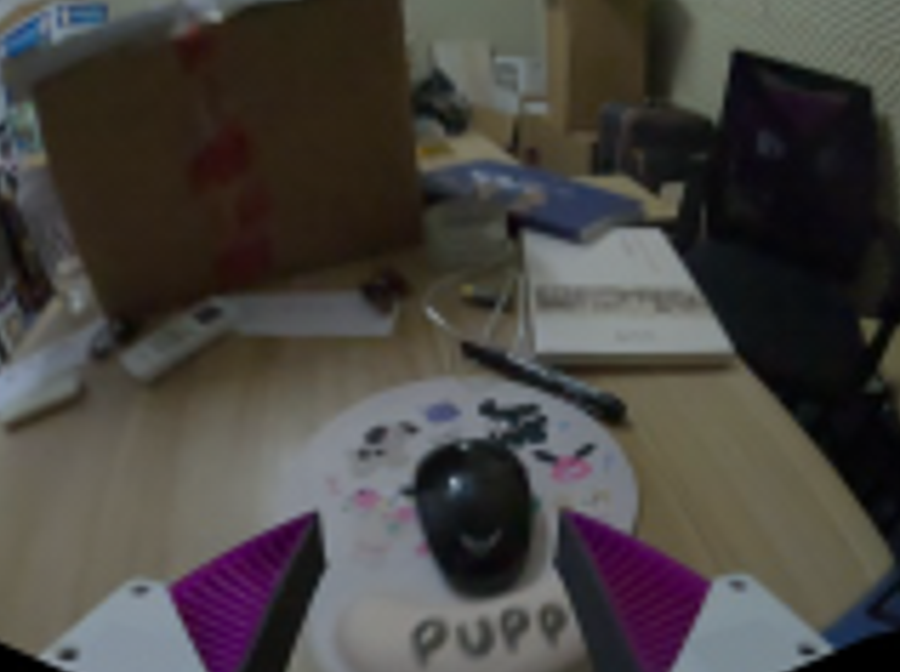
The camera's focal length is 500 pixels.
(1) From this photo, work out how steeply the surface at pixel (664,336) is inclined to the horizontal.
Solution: 1 degree.
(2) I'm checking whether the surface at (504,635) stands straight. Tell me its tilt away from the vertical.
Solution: 88 degrees.
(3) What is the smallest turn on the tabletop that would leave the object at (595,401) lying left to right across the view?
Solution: 40 degrees.
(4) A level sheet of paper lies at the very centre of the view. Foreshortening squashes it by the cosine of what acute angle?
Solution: 54 degrees.
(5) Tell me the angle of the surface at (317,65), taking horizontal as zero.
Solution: 89 degrees.
